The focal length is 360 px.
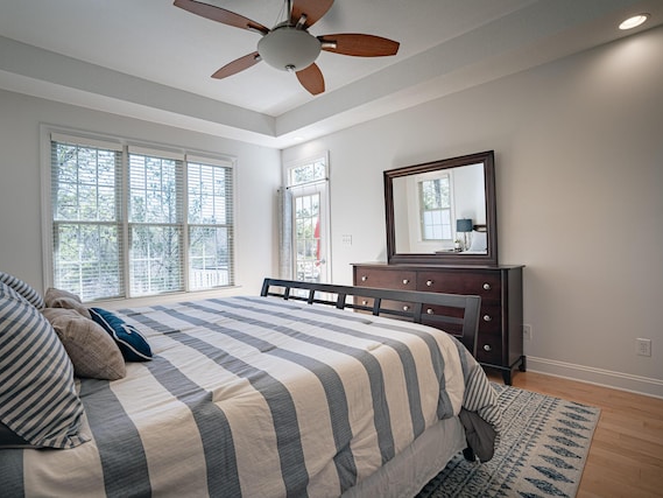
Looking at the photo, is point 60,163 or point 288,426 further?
point 60,163

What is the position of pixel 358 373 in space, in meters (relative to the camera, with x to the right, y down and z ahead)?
(0.09, 0.44, 1.27)

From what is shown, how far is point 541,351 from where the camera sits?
295 cm

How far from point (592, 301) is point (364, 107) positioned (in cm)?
268

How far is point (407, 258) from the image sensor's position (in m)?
3.64

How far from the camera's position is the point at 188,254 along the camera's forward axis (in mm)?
4266

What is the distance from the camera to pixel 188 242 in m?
4.27

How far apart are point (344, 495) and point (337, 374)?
372 mm

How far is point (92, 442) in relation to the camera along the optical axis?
817 mm

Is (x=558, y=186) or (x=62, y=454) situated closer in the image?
(x=62, y=454)

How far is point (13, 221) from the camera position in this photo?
318 cm

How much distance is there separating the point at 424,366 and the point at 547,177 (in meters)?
2.22

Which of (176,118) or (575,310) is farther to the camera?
(176,118)

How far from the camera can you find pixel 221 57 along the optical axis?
10.4 feet

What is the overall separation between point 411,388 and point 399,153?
116 inches

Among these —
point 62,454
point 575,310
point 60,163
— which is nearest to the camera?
point 62,454

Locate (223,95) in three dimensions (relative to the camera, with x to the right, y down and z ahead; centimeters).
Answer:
(-119, -169, 393)

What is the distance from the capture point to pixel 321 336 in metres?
1.64

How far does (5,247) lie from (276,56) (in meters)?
2.93

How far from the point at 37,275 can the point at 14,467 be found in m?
3.29

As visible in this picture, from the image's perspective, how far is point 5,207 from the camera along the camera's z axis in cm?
314

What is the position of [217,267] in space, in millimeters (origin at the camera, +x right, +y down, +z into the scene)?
(-1451, 237, 4550)

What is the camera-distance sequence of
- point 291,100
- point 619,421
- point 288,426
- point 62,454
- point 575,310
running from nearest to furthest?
point 62,454 < point 288,426 < point 619,421 < point 575,310 < point 291,100
